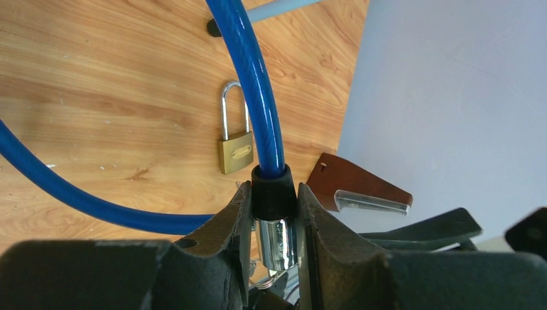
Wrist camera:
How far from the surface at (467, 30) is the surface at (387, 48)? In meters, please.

0.169m

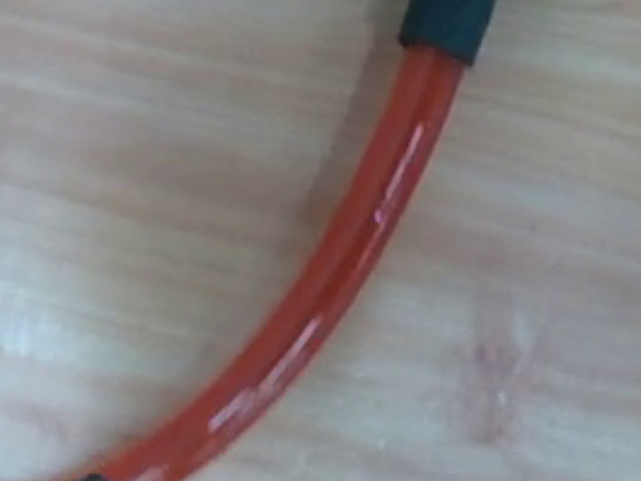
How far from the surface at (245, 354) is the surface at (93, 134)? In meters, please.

0.057m

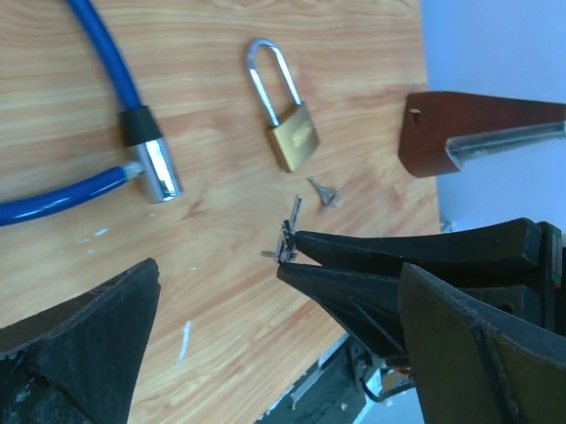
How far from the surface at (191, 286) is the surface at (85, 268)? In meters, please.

0.084m

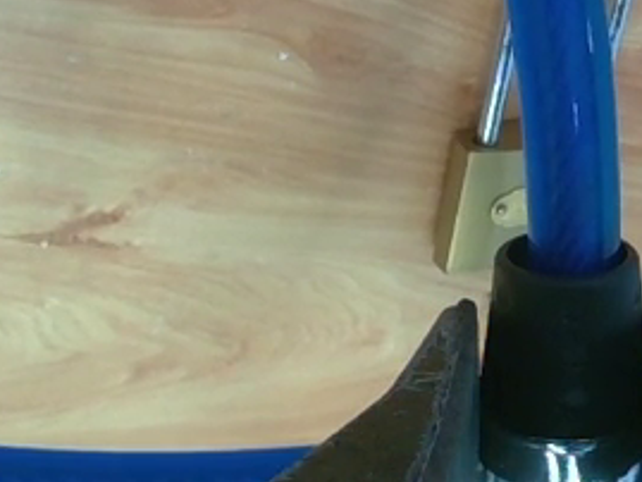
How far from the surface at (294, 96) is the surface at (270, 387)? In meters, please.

0.101m

